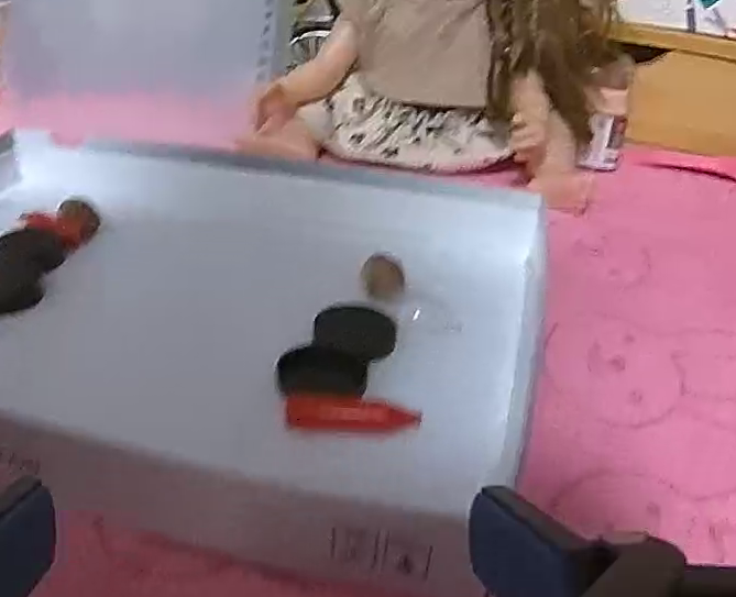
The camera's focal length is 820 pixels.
1. What's the depth of the spot at pixel (223,535) in this frame? Reply in plain English.
Looks like 8.7 inches.
2. Can you estimate how far the spot at pixel (426,567) is from the spot at pixel (379,539)? Reply in plain English.
Looks like 0.6 inches.
3. Find the distance between the spot at pixel (552,64) and the camera. Reply in plain English.
18.6 inches from the camera.
4. What's the camera's distance to the spot at pixel (577,365)? Reply in plain English.
13.0 inches.
5. What's the depth of the spot at pixel (426,567) in this frame? Reply in plain English.
8.2 inches or so.
6. Which one is closer to the lens, the spot at pixel (379,539) or the spot at pixel (549,11), in this image? Reply in plain English.
Looks like the spot at pixel (379,539).
7. what depth is the spot at pixel (250,128) at
Reply in plain English.
20.5 inches, roughly.
